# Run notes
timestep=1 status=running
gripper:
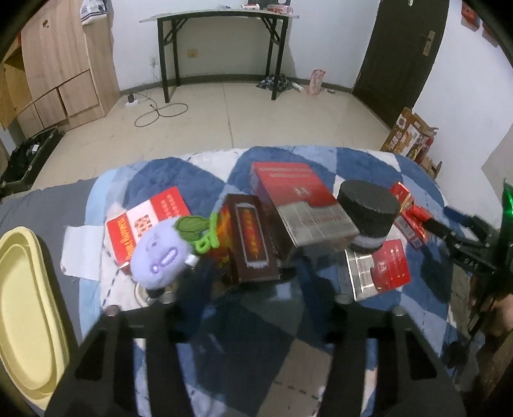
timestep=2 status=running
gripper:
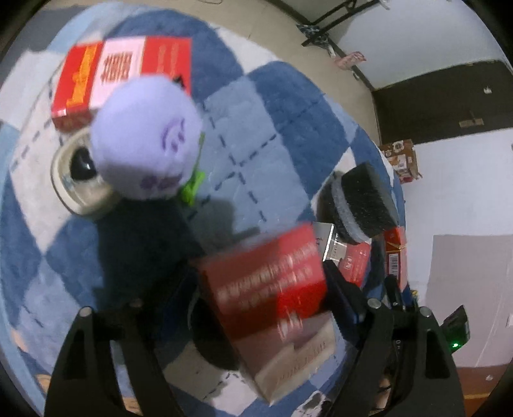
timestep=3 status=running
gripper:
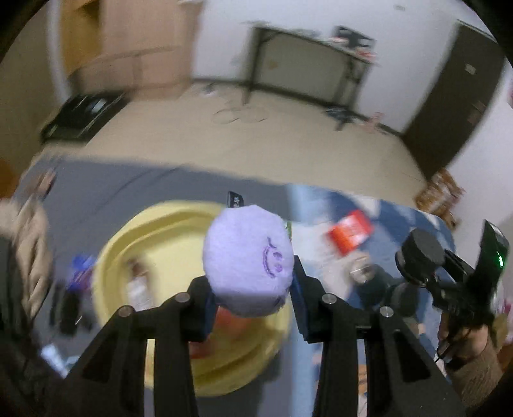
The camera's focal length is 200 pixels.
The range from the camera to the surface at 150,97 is 1.279 m.
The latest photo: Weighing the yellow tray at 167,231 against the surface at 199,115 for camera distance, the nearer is the yellow tray at 167,231.
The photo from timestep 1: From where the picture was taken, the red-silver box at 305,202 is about 0.136 m away.
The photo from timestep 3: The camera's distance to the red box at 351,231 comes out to 0.328 m.
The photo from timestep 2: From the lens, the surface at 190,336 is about 0.119 m away.
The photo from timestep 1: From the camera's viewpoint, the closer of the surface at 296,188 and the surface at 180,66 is the surface at 296,188.
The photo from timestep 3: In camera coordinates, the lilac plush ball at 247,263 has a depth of 0.093 m.
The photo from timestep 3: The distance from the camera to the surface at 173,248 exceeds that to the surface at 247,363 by 0.086 m.
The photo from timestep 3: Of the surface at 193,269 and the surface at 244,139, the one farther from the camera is the surface at 244,139.
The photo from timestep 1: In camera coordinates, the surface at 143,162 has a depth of 0.232 m.
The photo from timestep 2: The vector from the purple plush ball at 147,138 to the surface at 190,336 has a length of 0.133 m.
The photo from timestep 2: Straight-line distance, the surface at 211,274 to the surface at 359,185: 0.128 m.
